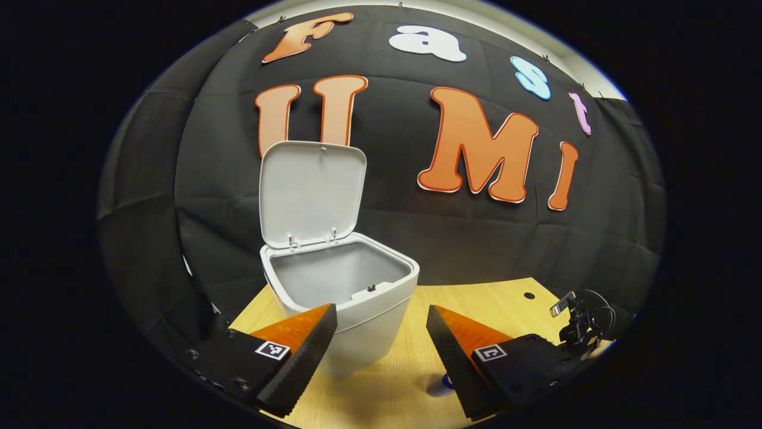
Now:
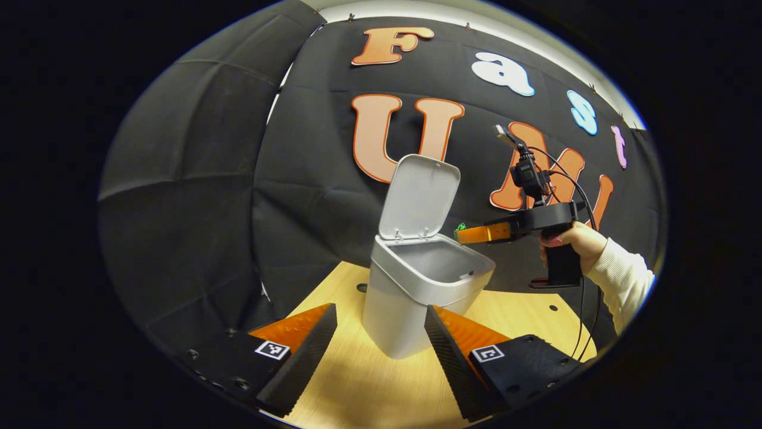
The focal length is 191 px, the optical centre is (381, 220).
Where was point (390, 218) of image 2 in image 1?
[275, 222]
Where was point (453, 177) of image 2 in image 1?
[355, 161]
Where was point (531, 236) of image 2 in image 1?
[483, 219]
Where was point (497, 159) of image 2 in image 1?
[421, 134]
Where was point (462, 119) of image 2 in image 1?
[369, 93]
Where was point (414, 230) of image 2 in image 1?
[316, 233]
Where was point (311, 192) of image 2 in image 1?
[225, 203]
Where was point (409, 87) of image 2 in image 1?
[314, 73]
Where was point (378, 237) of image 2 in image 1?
[266, 248]
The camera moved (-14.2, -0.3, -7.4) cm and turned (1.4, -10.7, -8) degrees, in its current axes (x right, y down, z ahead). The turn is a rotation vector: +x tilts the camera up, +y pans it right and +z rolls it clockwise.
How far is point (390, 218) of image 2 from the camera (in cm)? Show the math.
Match in image 1: (275, 222)
Lens distortion: too large to triangulate
Estimated depth ≈ 39.4 cm
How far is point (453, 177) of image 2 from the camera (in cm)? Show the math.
Match in image 1: (355, 161)
Lens distortion: too large to triangulate
Estimated depth ≈ 44.2 cm
